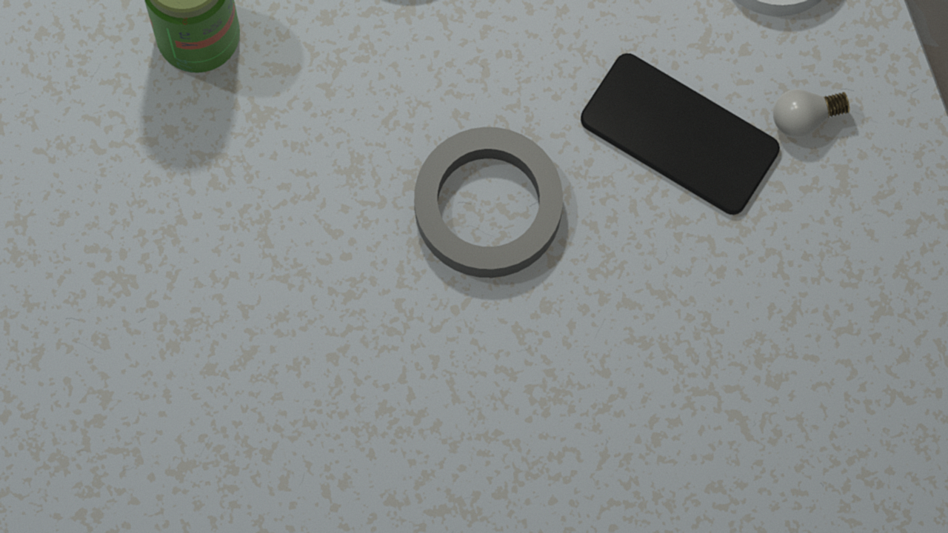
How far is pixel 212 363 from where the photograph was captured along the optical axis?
215.4 centimetres

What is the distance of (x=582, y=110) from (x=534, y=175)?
0.074 metres

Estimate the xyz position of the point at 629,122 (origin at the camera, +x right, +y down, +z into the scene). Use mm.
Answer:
(117, -108, 2198)

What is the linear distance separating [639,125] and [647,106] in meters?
0.016

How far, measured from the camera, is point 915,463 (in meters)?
2.136

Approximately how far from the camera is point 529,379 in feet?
7.061

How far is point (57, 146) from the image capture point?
2200 mm

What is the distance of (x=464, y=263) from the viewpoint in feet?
7.058

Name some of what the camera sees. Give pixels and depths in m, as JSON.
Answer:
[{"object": "bulb", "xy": [806, 111], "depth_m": 2.173}]

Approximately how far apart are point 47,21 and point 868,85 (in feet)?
2.053

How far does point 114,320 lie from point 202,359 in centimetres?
7.2

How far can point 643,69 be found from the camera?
221.0 centimetres

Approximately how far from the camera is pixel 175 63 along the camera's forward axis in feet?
7.218

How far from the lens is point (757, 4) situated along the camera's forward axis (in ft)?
7.273

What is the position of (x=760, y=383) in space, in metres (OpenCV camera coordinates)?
(0.211, 0.086, 2.152)
